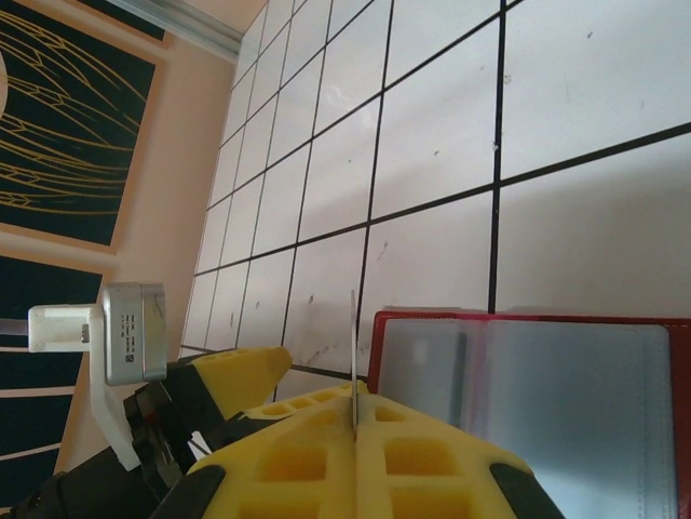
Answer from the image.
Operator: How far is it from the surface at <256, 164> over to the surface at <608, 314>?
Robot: 16.7 inches
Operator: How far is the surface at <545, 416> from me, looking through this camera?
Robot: 6.1 inches
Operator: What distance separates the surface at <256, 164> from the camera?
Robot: 19.7 inches
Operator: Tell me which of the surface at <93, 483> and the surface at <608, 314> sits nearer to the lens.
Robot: The surface at <608, 314>
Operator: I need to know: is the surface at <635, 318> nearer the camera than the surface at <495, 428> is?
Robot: Yes
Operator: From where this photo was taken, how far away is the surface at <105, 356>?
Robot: 6.8 inches
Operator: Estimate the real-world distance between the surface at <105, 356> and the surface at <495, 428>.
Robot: 6.3 inches
